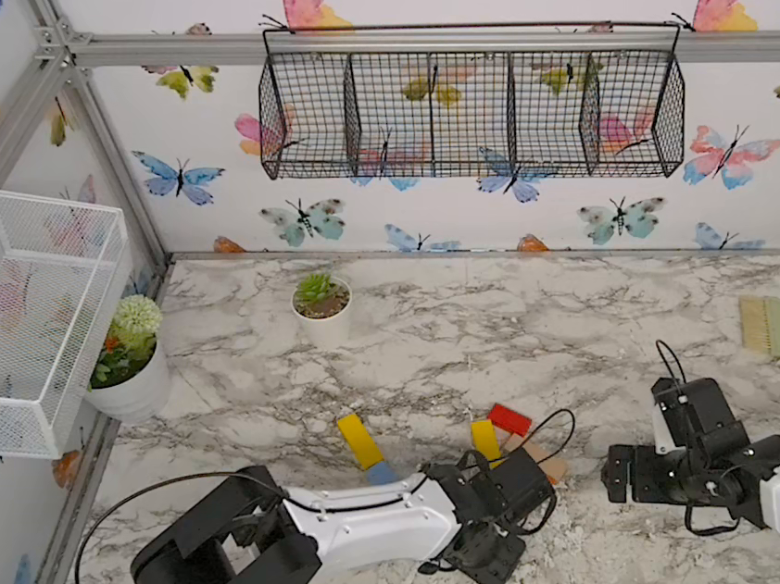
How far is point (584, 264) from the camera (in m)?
1.230
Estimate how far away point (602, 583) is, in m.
0.875
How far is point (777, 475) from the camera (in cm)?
60.7
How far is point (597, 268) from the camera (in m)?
1.221
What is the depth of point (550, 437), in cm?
100.7
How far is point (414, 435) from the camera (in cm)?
100.8
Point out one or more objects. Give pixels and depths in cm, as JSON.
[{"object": "yellow block long", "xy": [369, 455], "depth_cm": 98.3}, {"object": "red block", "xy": [507, 418], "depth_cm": 103.2}, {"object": "small potted succulent", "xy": [321, 301], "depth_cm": 105.8}]
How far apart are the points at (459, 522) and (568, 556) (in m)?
0.339
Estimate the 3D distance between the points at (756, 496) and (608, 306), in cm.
57.4
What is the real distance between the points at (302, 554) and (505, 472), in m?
0.294
